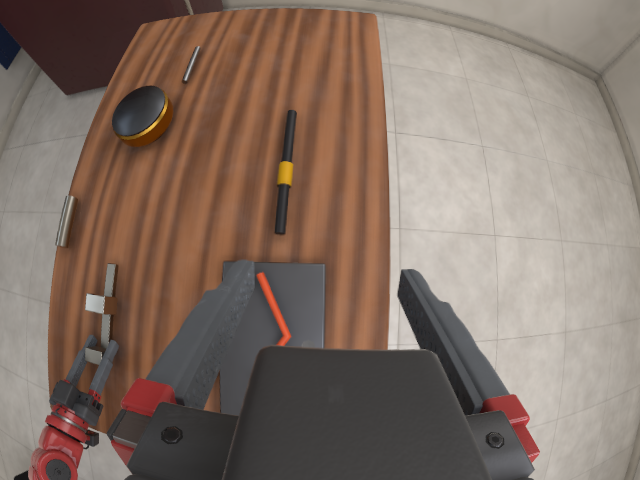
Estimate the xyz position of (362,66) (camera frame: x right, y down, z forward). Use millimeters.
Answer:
(90, -366, 570)

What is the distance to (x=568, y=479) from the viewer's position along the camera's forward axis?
1002 mm

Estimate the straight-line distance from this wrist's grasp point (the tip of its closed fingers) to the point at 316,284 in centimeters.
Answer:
28.9

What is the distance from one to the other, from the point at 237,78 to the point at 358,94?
25.0cm

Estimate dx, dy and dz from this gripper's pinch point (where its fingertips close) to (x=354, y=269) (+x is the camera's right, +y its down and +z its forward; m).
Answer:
(0.050, 0.024, 0.306)

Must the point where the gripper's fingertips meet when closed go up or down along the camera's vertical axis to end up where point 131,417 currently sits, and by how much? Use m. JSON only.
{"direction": "down", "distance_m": 0.022}

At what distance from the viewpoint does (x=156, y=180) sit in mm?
498

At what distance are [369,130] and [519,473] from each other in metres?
0.55

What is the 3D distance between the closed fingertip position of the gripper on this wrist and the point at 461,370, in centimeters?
9.4

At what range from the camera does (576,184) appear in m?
1.43

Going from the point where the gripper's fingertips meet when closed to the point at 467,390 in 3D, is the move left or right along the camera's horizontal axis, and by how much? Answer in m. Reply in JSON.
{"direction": "right", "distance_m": 0.040}

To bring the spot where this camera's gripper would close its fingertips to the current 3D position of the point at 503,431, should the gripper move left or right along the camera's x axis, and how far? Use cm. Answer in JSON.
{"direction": "right", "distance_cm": 3.7}

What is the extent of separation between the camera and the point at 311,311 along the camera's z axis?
0.44m

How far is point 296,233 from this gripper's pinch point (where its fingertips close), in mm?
320

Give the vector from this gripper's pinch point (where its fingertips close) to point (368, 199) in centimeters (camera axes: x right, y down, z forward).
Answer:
(7.7, -8.9, 33.3)

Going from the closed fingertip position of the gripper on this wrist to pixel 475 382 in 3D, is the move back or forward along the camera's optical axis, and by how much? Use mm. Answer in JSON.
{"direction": "back", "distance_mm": 89}

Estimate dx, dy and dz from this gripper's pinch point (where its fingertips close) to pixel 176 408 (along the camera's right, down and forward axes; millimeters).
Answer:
(-35, 15, -113)

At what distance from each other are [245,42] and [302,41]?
0.13 m

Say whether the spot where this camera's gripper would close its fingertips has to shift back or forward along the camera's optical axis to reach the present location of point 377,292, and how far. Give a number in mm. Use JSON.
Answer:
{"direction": "forward", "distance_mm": 299}

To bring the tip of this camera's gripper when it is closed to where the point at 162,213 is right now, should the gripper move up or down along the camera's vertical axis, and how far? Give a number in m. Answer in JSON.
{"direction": "up", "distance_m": 0.068}
